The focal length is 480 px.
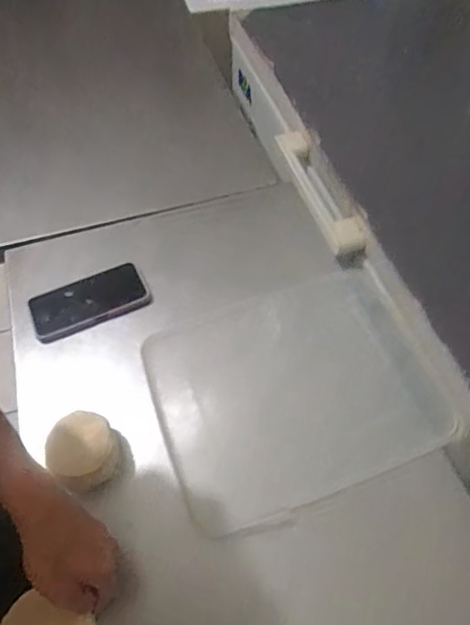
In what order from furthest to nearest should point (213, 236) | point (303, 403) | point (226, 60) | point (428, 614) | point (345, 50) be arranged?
point (226, 60) → point (345, 50) → point (213, 236) → point (303, 403) → point (428, 614)

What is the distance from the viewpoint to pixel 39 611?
469 mm

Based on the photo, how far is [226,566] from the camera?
54.8 centimetres

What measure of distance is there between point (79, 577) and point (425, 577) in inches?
14.44

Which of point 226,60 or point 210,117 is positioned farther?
point 226,60

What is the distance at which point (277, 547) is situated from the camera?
540 millimetres

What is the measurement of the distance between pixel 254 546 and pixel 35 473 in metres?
0.26

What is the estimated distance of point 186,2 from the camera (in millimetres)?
1214

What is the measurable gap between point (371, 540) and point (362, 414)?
0.481 ft

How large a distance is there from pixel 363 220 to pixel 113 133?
0.54 metres

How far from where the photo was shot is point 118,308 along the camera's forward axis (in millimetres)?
698

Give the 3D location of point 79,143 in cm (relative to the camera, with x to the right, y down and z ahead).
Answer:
(-32.6, -35.3, 102.8)

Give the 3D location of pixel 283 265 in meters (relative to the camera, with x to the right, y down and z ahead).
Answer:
(0.078, -0.074, 0.773)

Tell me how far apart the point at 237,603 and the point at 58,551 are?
24.4cm

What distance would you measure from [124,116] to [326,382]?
68.2cm

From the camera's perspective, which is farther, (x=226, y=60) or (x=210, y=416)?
(x=226, y=60)

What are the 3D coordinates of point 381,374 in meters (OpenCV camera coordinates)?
(0.192, 0.082, 0.628)

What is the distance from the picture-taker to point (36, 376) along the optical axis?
2.202 feet

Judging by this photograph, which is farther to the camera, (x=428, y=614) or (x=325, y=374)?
(x=325, y=374)

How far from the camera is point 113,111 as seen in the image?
1.01m

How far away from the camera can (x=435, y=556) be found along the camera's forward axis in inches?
20.86

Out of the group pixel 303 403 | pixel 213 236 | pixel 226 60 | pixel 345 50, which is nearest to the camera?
pixel 303 403

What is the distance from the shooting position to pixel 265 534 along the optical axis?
0.54 m
